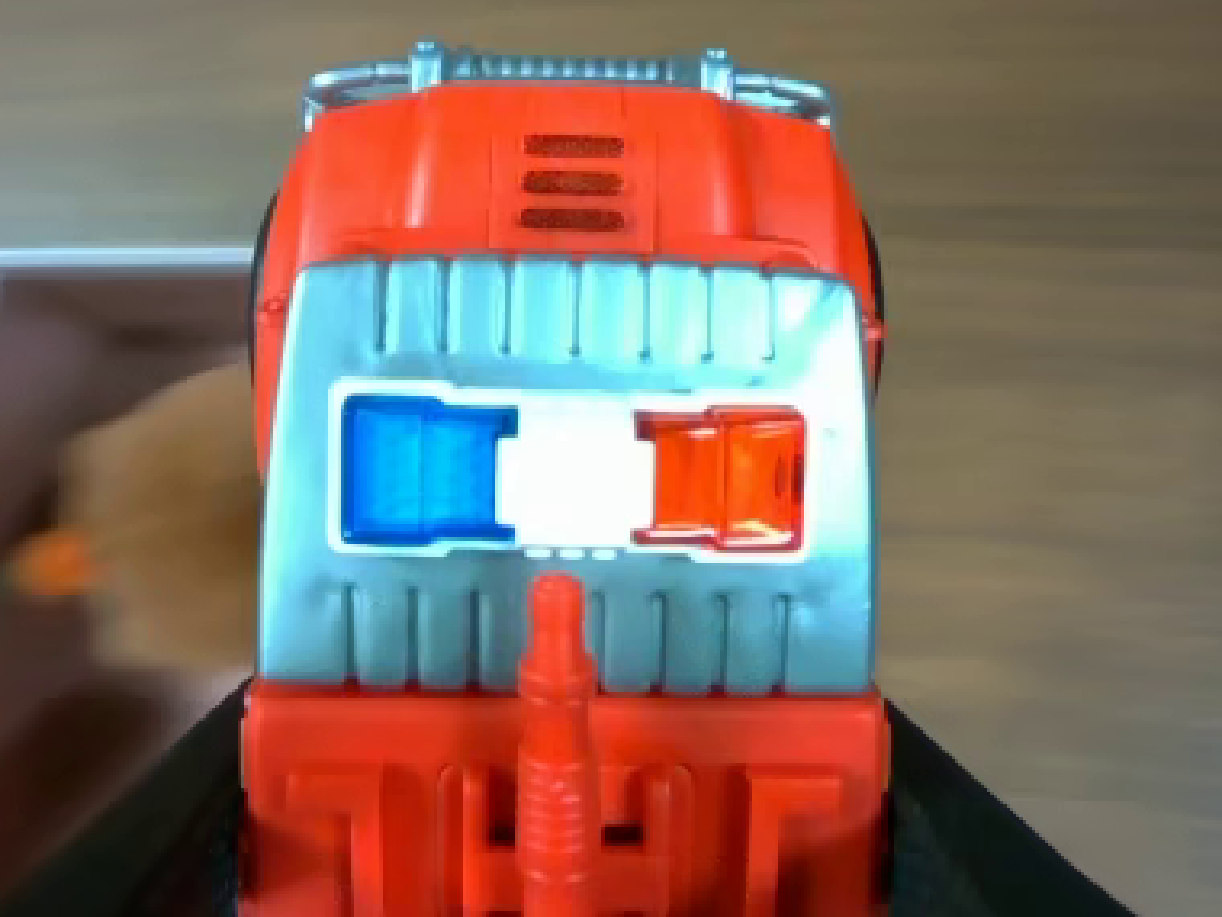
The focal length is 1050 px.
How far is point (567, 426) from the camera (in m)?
0.07
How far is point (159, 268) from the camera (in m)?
0.31
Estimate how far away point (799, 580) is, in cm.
7.2
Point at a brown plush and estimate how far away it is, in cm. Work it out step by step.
Position in the image: (162, 497)
Edges: (159, 394), (159, 667)
Span in pixels = 667 - 394 = 273 px
Physical span ≈ 7.7 cm
Depth = focal length × physical span / span in pixels = 1050 × 7.7 / 273 = 29.6 cm
